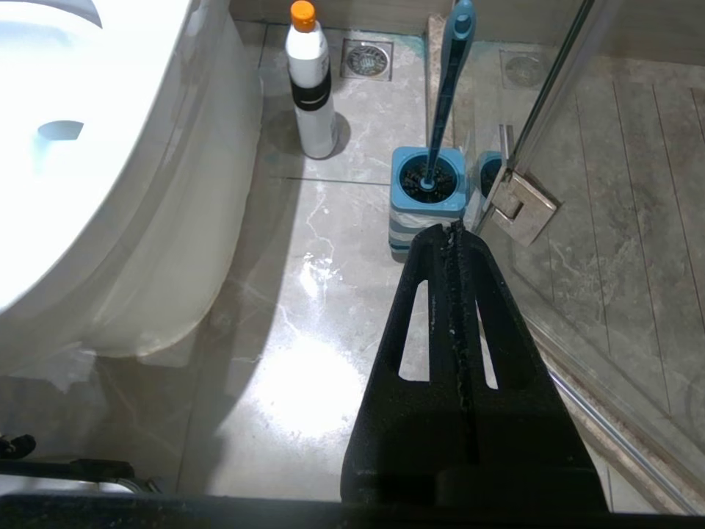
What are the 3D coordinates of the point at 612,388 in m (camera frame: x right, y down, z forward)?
(0.360, 0.172, 0.616)

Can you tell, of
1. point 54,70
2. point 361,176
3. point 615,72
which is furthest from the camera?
point 361,176

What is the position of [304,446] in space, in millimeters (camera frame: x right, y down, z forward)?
(-65, 255, 672)

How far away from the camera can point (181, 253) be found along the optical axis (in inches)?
25.03

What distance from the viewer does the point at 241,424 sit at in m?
0.690

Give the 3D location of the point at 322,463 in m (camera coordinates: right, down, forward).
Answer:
(-0.040, 0.277, 0.661)

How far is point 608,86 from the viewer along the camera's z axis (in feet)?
1.064

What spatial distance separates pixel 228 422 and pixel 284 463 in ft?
0.333

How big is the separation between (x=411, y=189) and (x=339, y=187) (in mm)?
217

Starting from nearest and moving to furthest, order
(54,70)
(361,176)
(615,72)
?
(615,72) < (54,70) < (361,176)

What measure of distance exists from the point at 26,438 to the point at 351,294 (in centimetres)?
44.3

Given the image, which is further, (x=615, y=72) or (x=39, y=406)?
(x=39, y=406)

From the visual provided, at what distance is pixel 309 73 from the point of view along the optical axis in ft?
2.207

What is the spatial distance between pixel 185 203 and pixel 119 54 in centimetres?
22.4

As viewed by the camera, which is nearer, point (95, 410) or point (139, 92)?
point (139, 92)

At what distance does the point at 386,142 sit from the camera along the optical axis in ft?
2.799

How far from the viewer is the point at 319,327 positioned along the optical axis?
733 millimetres

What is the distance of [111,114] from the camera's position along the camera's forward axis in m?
0.398

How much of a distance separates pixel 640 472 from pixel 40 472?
0.689 m

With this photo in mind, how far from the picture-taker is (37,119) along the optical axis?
0.610 metres

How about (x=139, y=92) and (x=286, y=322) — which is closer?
(x=139, y=92)

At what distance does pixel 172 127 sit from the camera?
0.442 meters

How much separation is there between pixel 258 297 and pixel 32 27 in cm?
42.3
